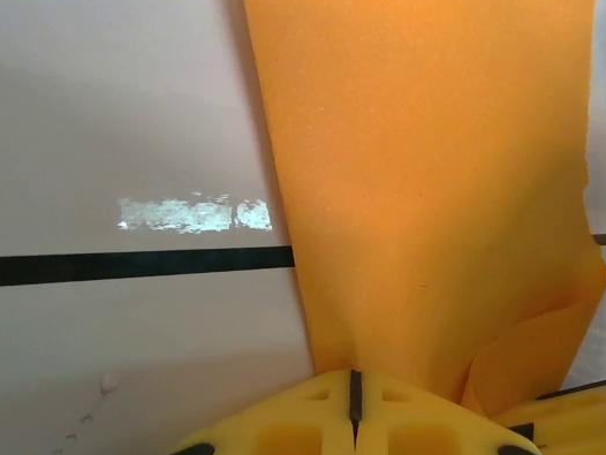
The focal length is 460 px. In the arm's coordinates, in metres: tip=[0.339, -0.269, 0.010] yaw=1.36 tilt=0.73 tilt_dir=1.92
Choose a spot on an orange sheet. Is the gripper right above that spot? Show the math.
Orange sheet: at (424, 73)
Where the gripper would land: (348, 389)
Error right in the image ≈ 0.018 m
Error up in the image ≈ 0.067 m
Image right, in the arm's axes = (cos(yaw), sin(yaw)) = (cos(1.36), sin(1.36)) = (0.209, 0.978)
Image up, in the arm's axes = (-sin(yaw), cos(yaw)) = (-0.978, 0.209)
Move = error right × image right + error up × image up = 0.018 × (0.209, 0.978) + 0.067 × (-0.978, 0.209) = (-0.062, 0.032) m
New position = tip + move = (0.339, -0.269) + (-0.062, 0.032) = (0.277, -0.237) m
Length of the move = √((-0.062)² + 0.032²) = 0.070 m
Lined up (within 0.02 m)? 0.070 ≥ 0.02, so no
